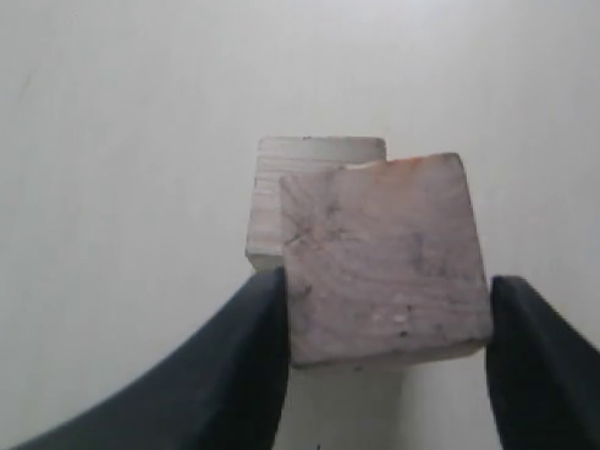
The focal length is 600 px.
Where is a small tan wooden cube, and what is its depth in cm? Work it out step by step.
Position in the image: (424, 281)
Endpoints: (287, 275), (479, 252)
Apparent size = sqrt((479 - 287)**2 + (275 - 252)**2) = 193 px
Actual size ~ 3.7 cm
Distance = focal length * actual size / apparent size = 600 * 3.7 / 193 = 11.5 cm
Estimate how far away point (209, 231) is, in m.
0.417
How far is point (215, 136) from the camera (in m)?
0.448
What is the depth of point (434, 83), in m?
0.467
